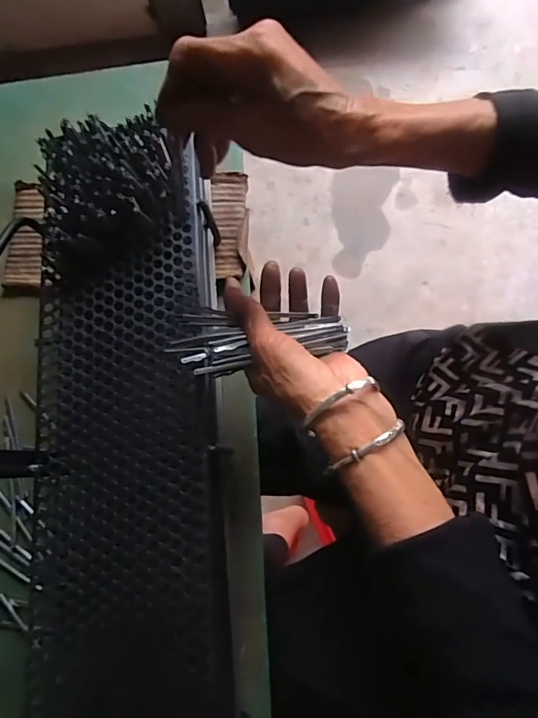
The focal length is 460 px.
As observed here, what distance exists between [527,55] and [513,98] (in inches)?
49.30

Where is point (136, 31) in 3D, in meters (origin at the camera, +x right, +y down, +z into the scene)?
(-0.401, -0.987, 1.360)

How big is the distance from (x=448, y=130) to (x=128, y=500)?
351 millimetres

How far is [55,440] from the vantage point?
37.2cm

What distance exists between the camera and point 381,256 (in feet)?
3.542

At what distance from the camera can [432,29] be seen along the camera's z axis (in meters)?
1.300

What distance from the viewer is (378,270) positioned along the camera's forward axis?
3.526 ft

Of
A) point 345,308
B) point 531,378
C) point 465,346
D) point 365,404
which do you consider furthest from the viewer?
point 345,308

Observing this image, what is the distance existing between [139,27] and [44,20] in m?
0.272

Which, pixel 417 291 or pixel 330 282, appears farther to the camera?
pixel 417 291

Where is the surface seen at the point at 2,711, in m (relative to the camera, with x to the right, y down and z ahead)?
(-0.235, 0.310, 0.410)

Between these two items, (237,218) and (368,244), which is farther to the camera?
(368,244)

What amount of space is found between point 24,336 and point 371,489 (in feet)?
1.287

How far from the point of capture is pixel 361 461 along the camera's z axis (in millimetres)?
276

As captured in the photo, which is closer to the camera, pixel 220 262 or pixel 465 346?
pixel 465 346

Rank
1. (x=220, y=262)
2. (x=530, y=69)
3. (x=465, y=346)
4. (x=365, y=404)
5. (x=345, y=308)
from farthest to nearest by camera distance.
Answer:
(x=530, y=69)
(x=345, y=308)
(x=220, y=262)
(x=465, y=346)
(x=365, y=404)

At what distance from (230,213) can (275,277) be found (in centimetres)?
14.5

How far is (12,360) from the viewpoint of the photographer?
47.9 cm

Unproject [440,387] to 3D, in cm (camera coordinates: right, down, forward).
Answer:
(14.9, 2.4, 40.1)

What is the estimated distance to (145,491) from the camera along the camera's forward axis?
1.182ft

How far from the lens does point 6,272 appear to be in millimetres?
490

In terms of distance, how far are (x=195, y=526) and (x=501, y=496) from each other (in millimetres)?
218

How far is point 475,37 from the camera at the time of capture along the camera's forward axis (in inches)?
46.10
